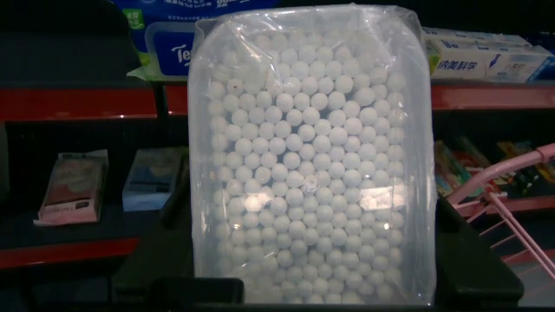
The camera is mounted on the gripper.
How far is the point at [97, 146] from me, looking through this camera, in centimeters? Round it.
80
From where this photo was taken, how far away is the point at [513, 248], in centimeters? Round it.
107
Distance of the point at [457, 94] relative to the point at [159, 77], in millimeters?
478
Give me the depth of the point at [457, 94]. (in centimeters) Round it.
49
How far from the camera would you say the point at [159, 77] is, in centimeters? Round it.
38
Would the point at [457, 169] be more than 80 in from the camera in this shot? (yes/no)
no
